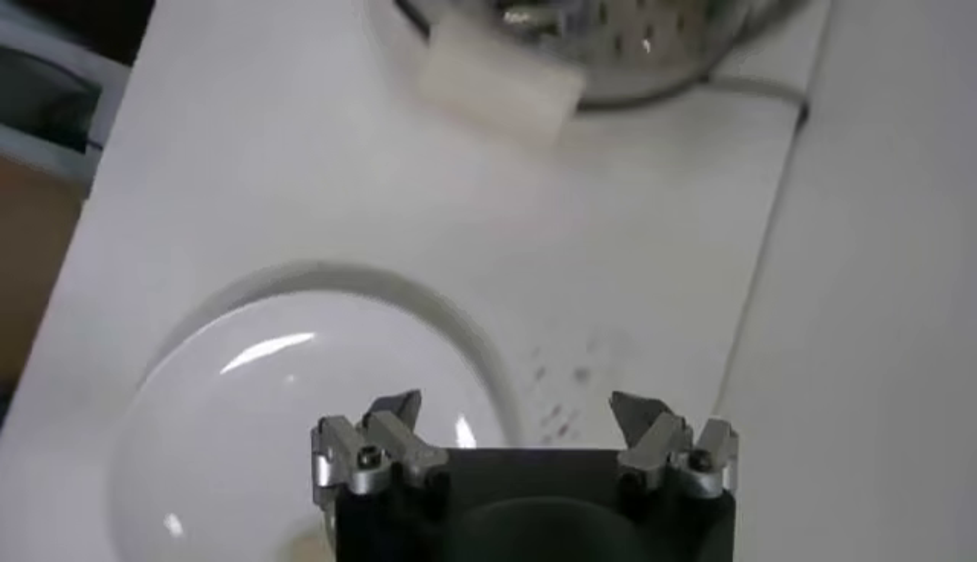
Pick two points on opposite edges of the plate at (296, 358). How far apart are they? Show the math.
Physical size ≈ 30.6 cm
Opposite edges: (113, 537), (438, 332)
Size in pixels = sqrt((438 - 113)^2 + (537 - 332)^2) = 384 px
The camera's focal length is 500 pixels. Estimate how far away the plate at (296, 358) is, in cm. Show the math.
Depth = focal length * physical size / size in pixels = 500 * 30.6 / 384 = 39.8 cm
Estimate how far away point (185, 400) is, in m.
0.408
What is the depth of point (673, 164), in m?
0.497
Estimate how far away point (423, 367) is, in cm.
44.3
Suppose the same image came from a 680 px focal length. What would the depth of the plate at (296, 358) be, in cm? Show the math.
Depth = focal length * physical size / size in pixels = 680 * 30.6 / 384 = 54.2 cm
